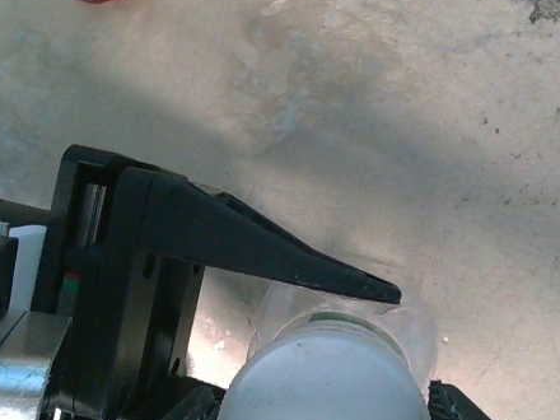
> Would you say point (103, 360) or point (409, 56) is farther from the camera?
point (409, 56)
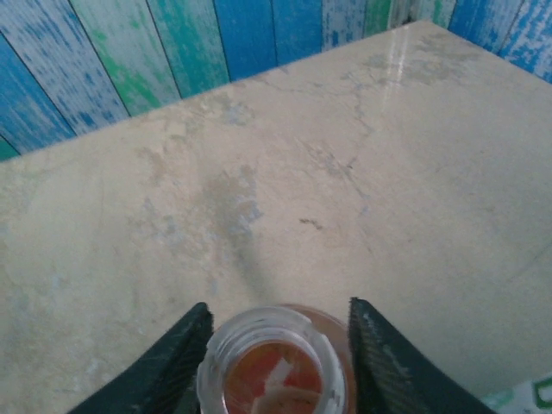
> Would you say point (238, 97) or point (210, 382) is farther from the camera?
point (238, 97)
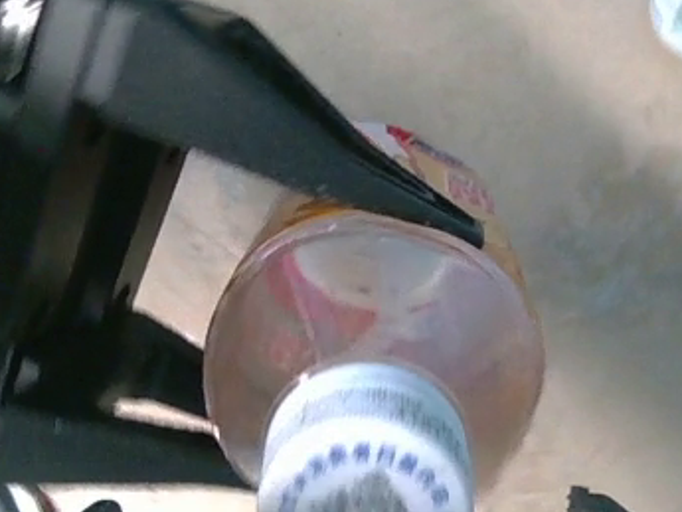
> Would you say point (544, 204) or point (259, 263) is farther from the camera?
point (544, 204)
